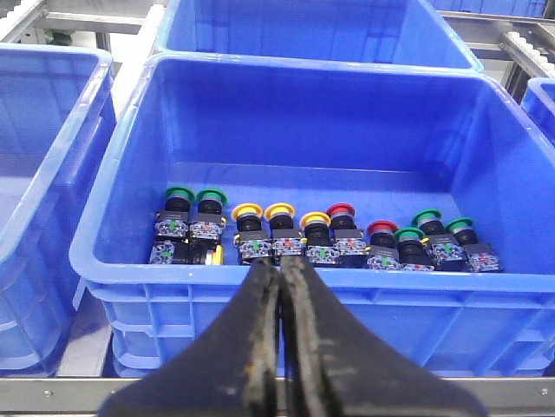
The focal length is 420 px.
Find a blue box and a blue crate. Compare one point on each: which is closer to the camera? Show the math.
Blue box: at (394, 141), depth ≈ 59.6 cm
Blue crate: at (56, 110), depth ≈ 54.0 cm
Depths: 54.0 < 59.6
Closer to the camera: blue crate
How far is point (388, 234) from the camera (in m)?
0.503
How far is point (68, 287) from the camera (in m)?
0.395
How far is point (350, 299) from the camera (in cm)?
31.3
